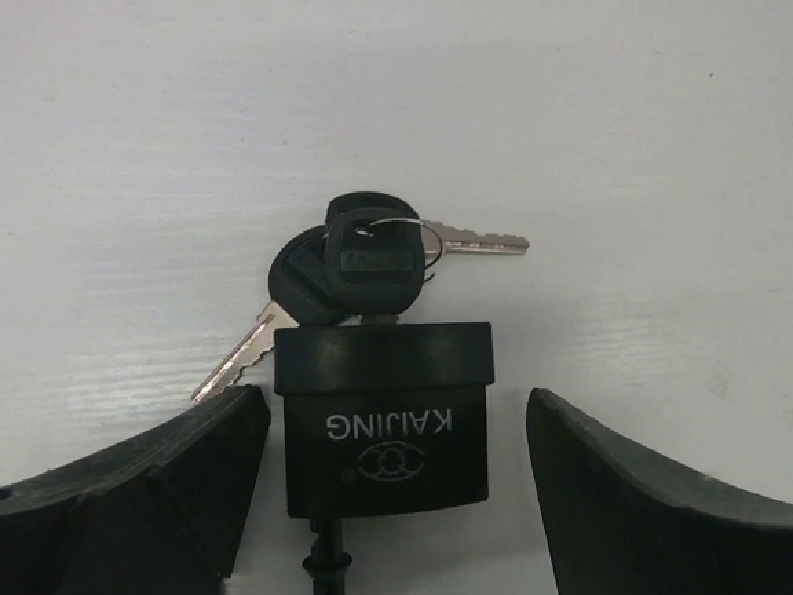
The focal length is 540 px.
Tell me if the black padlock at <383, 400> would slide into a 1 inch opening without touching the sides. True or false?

false

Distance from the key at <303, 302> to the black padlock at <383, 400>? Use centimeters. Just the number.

3.6

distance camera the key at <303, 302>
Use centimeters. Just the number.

14.6

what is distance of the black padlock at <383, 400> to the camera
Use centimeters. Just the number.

13.1

